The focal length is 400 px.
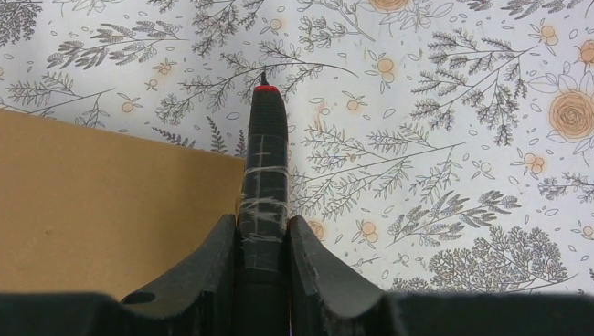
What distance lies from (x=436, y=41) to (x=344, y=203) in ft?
0.501

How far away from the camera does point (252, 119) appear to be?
0.171m

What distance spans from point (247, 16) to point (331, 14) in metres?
0.068

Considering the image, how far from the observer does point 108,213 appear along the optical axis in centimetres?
20.0

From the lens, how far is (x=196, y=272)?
8.8 centimetres

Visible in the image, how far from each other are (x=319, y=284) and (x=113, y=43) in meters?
0.296

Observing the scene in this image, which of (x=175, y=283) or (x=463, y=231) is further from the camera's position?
(x=463, y=231)

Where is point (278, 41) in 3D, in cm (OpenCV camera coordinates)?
(-1.6, -10.2, 31.9)

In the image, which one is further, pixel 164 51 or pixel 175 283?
pixel 164 51

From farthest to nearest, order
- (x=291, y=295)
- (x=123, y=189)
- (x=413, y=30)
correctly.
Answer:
(x=413, y=30) > (x=123, y=189) > (x=291, y=295)

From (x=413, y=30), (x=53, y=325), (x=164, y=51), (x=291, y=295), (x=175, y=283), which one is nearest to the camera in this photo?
(x=53, y=325)

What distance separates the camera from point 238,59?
314mm

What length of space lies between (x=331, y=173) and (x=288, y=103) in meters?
0.065

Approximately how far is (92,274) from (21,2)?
0.807 feet

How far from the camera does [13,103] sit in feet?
0.960

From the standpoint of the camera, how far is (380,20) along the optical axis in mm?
329

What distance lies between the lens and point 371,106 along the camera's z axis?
0.321 m

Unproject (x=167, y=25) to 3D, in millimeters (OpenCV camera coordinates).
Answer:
(-104, -115, 311)

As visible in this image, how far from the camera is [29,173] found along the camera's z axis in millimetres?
197

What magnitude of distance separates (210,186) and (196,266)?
0.119 m

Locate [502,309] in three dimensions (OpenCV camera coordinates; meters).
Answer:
(0.017, 0.012, 0.034)

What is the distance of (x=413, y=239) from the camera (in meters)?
0.314
